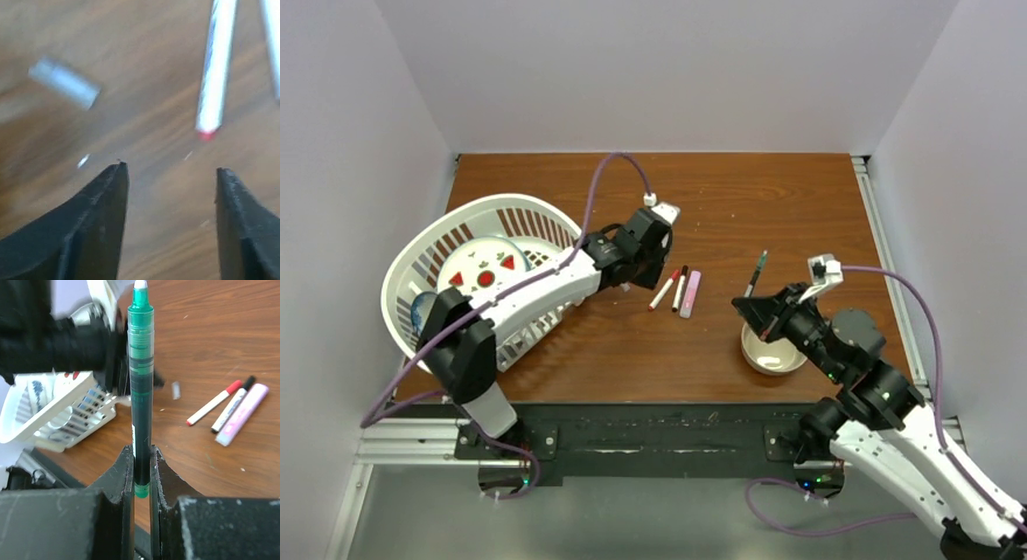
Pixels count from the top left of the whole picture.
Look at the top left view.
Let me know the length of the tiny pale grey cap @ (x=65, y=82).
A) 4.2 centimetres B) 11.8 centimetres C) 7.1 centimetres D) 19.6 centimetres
A
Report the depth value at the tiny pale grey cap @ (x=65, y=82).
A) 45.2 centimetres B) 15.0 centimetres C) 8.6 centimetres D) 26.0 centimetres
D
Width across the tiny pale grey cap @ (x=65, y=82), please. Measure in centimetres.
1.7 centimetres
